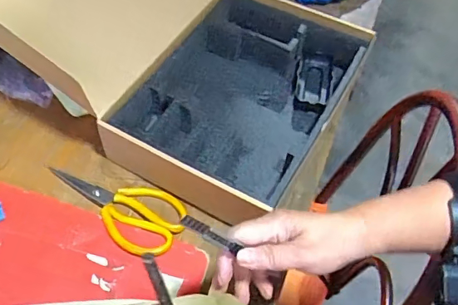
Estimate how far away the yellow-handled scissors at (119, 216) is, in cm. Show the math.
Edge pixels: (60, 179), (183, 205)
Actual span across the view ≈ 16.8 cm
Span in pixels = sqrt((183 - 60)^2 + (205 - 179)^2) = 126 px
Focal length ≈ 470 px
Depth = focal length * actual span / span in pixels = 470 * 16.8 / 126 = 62.7 cm
